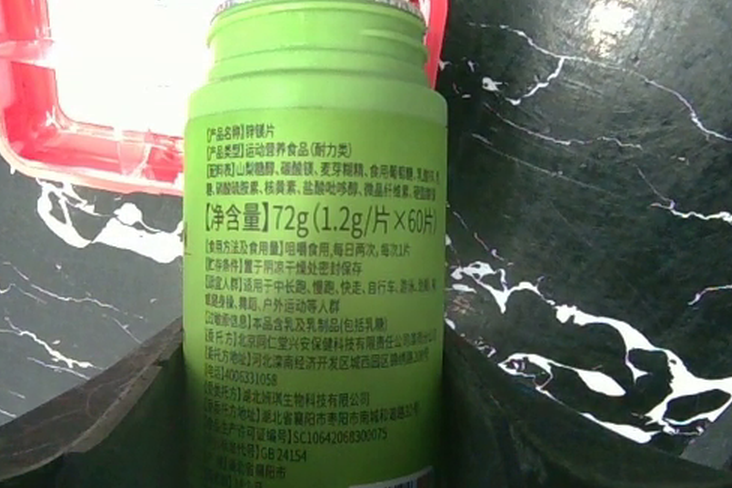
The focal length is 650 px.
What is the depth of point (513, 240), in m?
0.177
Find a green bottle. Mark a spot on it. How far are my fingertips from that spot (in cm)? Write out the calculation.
Where the fingertips would meet: at (312, 332), depth ≈ 14.9 cm
Green bottle: at (314, 132), depth ≈ 9.9 cm
Ahead = object depth - fingertip depth = 9.9 - 14.9 = -5.0 cm
Right of the fingertips ≈ 0.1 cm
Down from the fingertips ≈ -3.6 cm
Total distance = √(ahead² + right² + down²) = √((-5.0)² + 0.1² + (-3.6)²) = 6.2 cm
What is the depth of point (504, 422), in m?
0.088
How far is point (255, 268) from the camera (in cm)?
10.2
